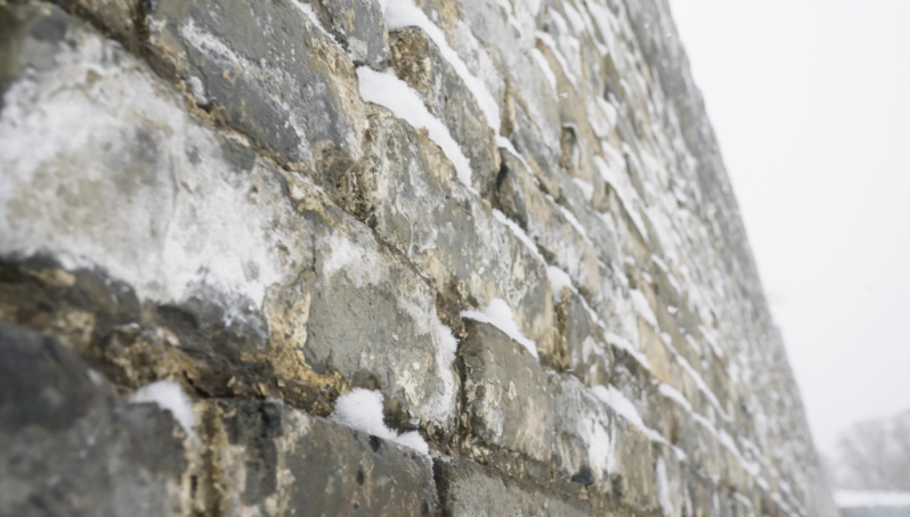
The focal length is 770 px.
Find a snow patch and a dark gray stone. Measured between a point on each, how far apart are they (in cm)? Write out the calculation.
Snow patch: at (413, 113), depth ≈ 85.6 cm
Dark gray stone: at (445, 225), depth ≈ 87.3 cm
Offset across the image ≈ 12.9 cm
Depth offset = 87.3 - 85.6 = 1.7 cm
Straight-line distance = √(offset across the image² + depth offset²) = √(12.9² + 1.7²) = 13.0 cm
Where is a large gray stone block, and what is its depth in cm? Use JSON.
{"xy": [446, 100], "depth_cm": 93.0}
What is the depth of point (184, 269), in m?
0.57
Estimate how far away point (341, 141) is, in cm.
73.7
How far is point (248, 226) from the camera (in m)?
0.62
